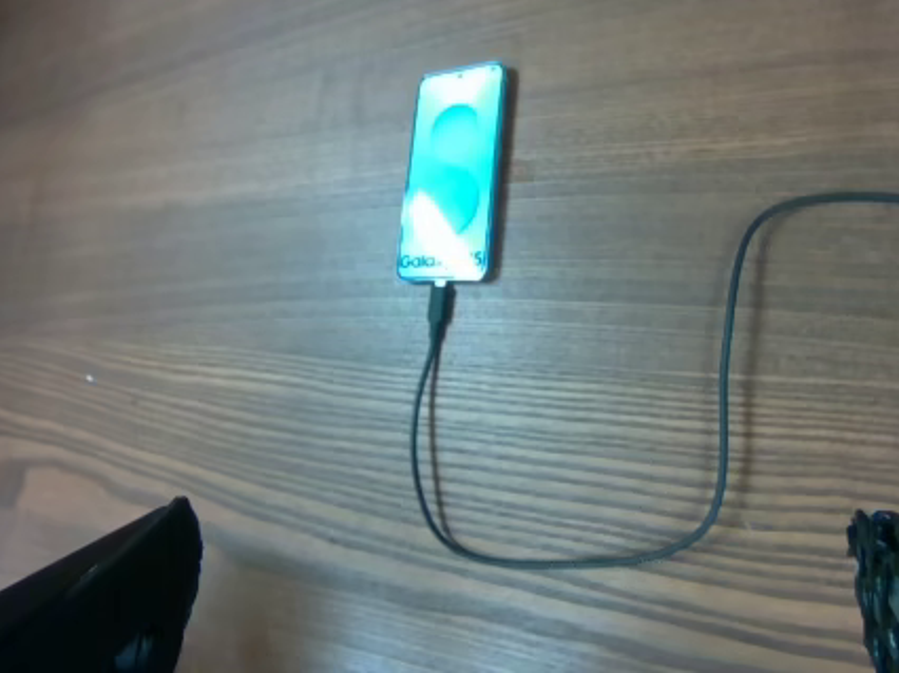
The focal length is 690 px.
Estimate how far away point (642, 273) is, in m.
0.385
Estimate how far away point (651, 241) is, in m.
0.387
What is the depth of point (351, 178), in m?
0.497
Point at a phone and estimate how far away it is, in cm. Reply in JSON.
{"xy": [444, 254], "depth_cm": 43.7}
